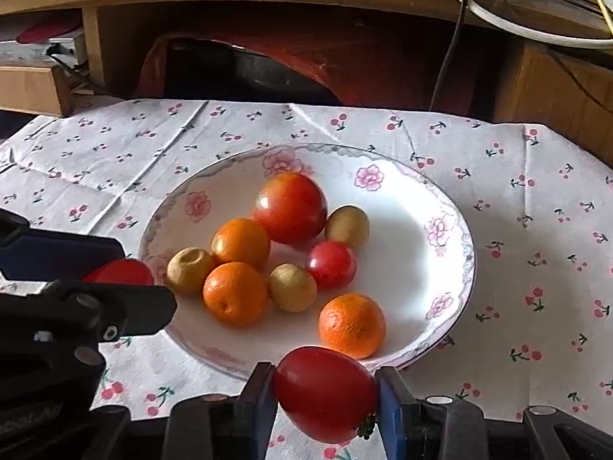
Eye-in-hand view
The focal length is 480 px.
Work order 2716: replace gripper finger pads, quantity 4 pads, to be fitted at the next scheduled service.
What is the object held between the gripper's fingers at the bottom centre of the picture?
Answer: A red tomato
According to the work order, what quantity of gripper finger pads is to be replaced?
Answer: 4 pads
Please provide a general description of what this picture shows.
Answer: A robotic gripper holds a red tomato in front of a floral-patterned plate of assorted round fruits, set on a white tablecloth with a cherry print.
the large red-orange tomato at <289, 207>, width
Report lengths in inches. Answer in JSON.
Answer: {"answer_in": 1.7}
